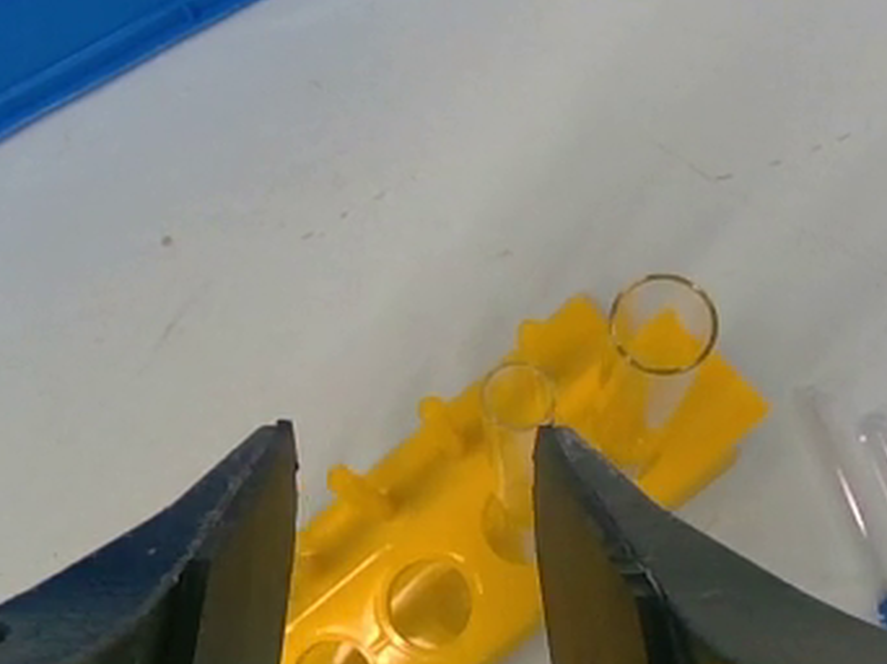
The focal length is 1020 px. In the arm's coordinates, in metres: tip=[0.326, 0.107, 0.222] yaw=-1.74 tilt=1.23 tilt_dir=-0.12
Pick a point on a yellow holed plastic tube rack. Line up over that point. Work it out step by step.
Yellow holed plastic tube rack: pixel (405, 608)
Spot straight below the gripper: (482, 551)
Offset right in the picture ≈ -0.020 m
Offset up in the picture ≈ -0.014 m
Picture right, in the arm's axes = (cos(yaw), sin(yaw)) = (cos(-1.74), sin(-1.74)) = (-0.168, -0.986)
Picture up, in the arm's axes = (-sin(yaw), cos(yaw)) = (0.986, -0.168)
Move = offset right × picture right + offset up × picture up = -0.020 × (-0.168, -0.986) + (-0.014) × (0.986, -0.168) = (-0.010, 0.022) m
Target = tip + move = (0.326, 0.107) + (-0.010, 0.022) = (0.316, 0.129) m
Distance to move = √((-0.010)² + 0.022²) = 0.024 m
Lined up before the move (within 0.02 m)? 0.024 ≥ 0.02, so no
